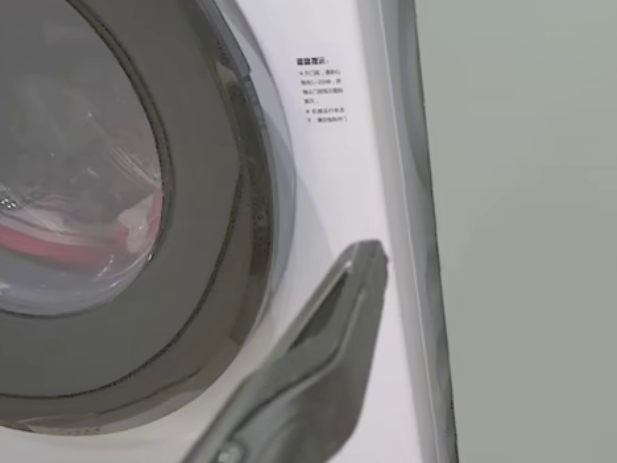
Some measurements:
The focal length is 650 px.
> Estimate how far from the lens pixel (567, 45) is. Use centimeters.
42.4 cm
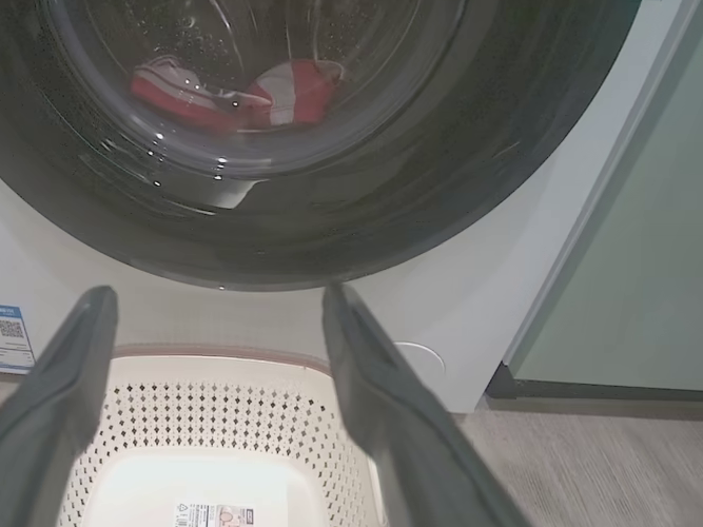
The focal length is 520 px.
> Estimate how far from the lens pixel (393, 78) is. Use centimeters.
44.4 cm
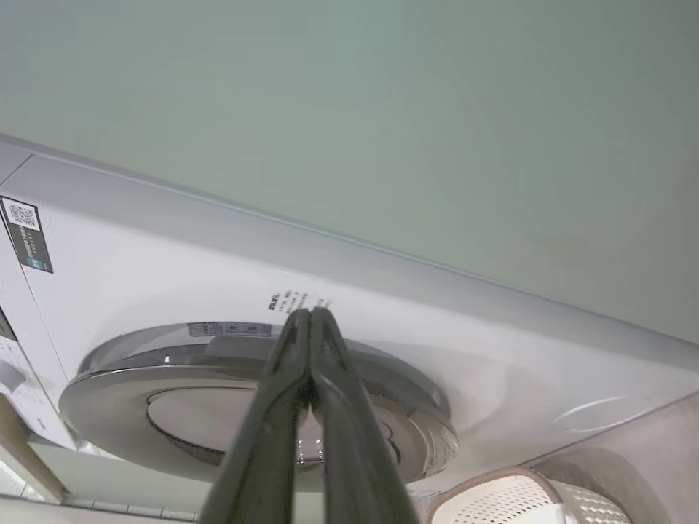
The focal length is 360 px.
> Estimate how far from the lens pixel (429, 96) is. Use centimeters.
21.7 cm
